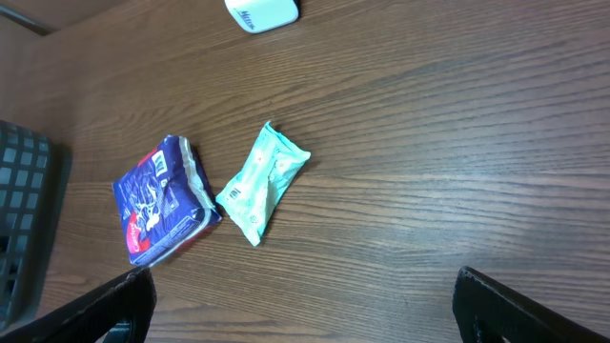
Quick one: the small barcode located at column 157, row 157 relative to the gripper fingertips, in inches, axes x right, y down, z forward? -7.3, -2.0, 11.9
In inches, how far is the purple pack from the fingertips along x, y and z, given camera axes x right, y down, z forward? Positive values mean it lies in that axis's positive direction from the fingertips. -6.5, 0.3, 11.1
